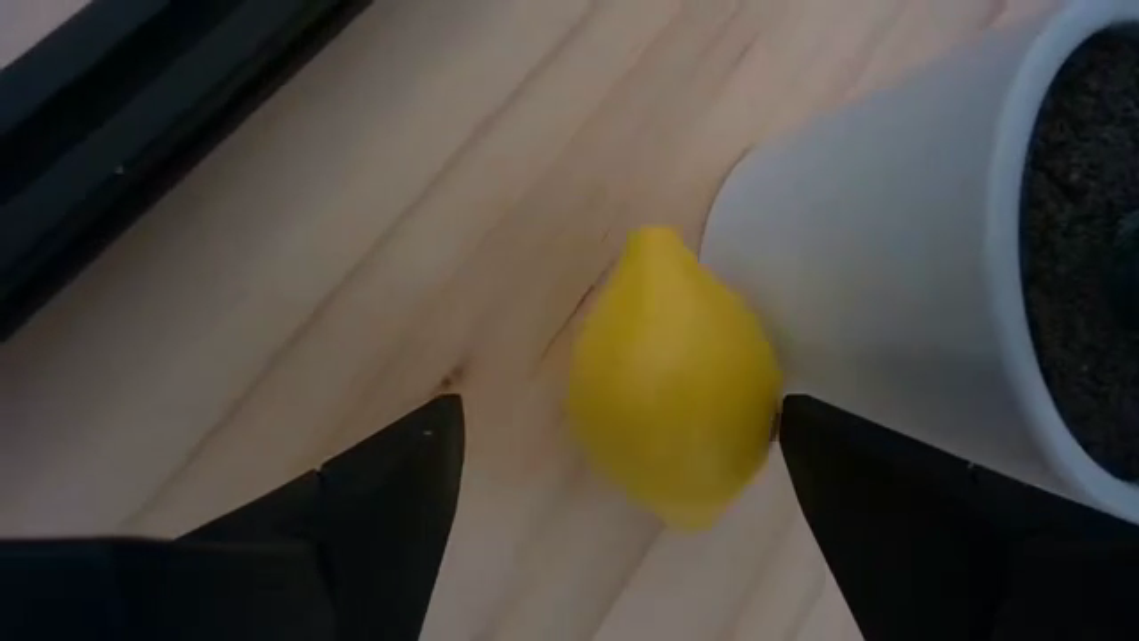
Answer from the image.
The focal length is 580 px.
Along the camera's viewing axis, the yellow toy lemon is 0.11 m out.
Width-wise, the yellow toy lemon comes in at 0.04 m.
